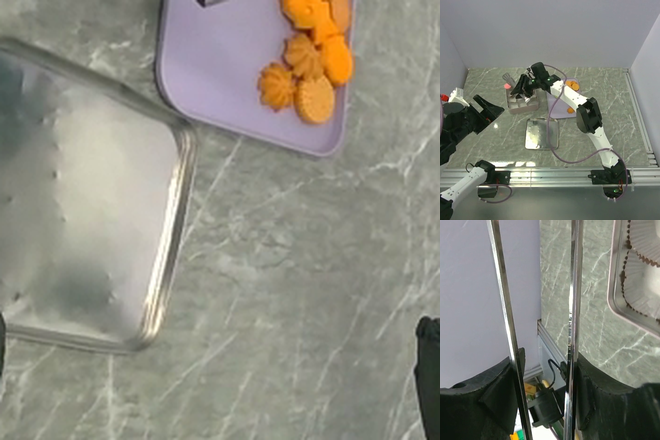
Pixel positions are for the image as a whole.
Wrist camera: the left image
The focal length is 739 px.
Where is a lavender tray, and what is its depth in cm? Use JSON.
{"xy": [209, 68], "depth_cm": 59.8}
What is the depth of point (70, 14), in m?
0.513
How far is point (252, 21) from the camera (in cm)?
63.0
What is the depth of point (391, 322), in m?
0.788
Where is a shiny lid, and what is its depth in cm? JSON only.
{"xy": [60, 198], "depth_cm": 51.0}
